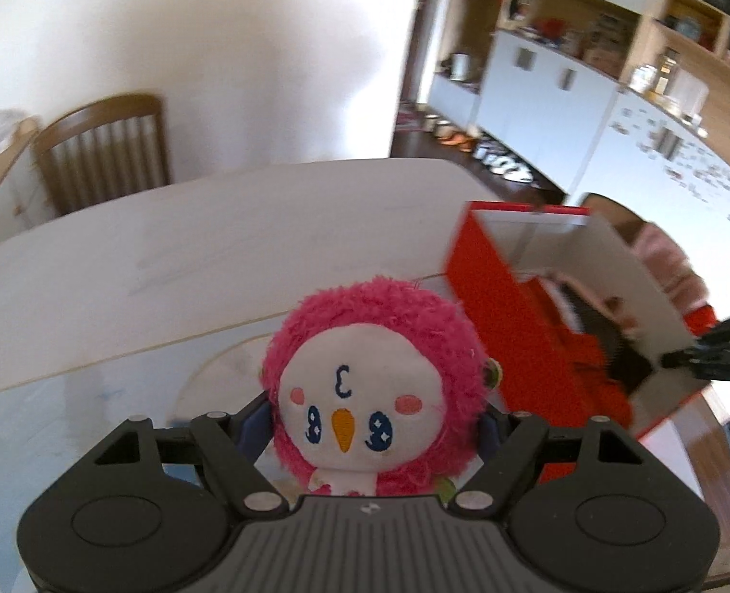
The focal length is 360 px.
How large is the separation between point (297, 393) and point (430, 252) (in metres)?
0.371

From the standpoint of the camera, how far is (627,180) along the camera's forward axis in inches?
58.10

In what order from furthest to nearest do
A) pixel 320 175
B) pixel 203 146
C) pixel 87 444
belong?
pixel 203 146 → pixel 320 175 → pixel 87 444

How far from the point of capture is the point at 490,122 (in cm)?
229.9

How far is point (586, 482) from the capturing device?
0.184 feet

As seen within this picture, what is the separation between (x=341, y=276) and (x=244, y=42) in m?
0.942

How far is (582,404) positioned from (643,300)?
22.7 cm

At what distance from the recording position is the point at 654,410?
322 mm

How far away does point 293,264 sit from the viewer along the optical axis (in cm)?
41.5

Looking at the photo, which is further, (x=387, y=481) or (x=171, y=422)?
(x=171, y=422)

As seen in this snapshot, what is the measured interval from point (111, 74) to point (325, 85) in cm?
72.5

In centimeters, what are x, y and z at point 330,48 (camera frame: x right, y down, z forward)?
(-11.7, -82.4, 98.5)

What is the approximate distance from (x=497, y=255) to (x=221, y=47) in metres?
1.044

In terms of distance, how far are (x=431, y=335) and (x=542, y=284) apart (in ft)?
1.020

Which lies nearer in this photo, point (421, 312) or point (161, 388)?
point (421, 312)

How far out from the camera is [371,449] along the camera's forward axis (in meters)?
0.106

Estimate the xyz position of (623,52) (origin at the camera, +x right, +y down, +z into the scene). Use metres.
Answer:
(1.471, -1.427, 1.288)

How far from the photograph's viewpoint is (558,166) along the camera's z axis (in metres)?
1.898

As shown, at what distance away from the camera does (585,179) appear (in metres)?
1.738

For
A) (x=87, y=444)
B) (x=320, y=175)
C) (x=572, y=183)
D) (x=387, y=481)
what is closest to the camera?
(x=387, y=481)

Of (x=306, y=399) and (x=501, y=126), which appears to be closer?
(x=306, y=399)

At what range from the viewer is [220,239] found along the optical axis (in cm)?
42.7

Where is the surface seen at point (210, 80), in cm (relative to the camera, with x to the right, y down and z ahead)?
(-48.0, -67.8, 90.0)
